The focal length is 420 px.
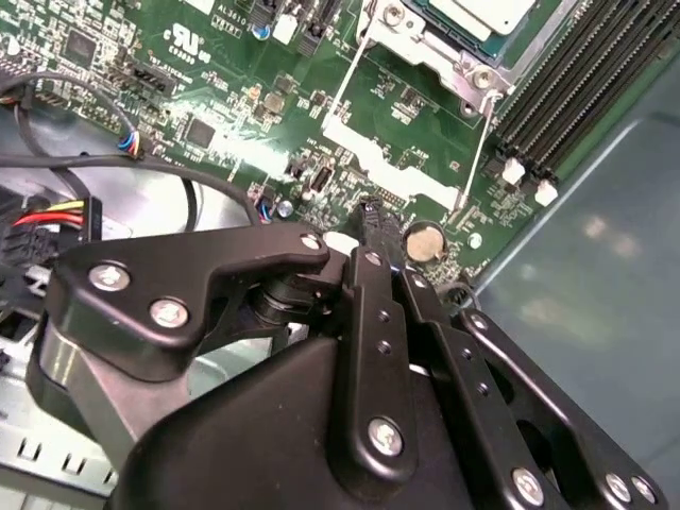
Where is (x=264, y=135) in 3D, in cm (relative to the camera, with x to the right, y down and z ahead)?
(-3.5, -5.4, 19.6)

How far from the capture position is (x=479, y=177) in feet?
0.678

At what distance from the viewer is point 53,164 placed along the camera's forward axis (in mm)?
182

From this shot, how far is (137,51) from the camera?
7.02 inches

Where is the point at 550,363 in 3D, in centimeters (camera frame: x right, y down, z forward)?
(8.9, 4.7, 17.5)

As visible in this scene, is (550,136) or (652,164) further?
(550,136)

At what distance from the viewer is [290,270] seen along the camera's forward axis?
0.109 meters

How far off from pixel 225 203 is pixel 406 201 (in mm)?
97

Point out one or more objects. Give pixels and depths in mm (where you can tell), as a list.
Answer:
- cpu cover (425, 45): 172 mm
- thin wire lever (475, 157)
- green board (213, 95): 187 mm

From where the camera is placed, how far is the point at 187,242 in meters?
0.091

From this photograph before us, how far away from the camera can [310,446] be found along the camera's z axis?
0.212ft

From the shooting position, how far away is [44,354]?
73mm

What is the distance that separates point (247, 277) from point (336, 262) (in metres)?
0.035

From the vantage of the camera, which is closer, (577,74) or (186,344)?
(186,344)

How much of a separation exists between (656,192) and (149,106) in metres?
0.215

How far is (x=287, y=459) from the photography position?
0.199ft

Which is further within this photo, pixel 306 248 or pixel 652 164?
pixel 652 164

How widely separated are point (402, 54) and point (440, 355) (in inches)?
4.96
